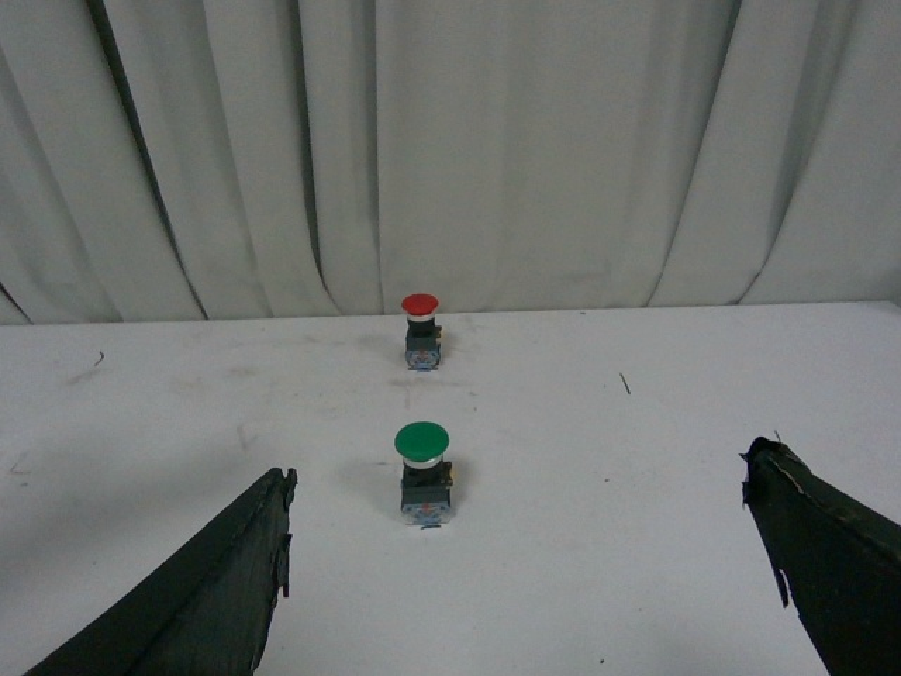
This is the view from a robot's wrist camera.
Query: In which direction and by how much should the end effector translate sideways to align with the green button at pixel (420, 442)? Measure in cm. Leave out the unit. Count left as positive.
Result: 3.1
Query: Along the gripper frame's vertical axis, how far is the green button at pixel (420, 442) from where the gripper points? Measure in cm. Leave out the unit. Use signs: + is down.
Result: 18.2
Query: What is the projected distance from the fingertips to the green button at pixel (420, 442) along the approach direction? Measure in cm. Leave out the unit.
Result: 22.5
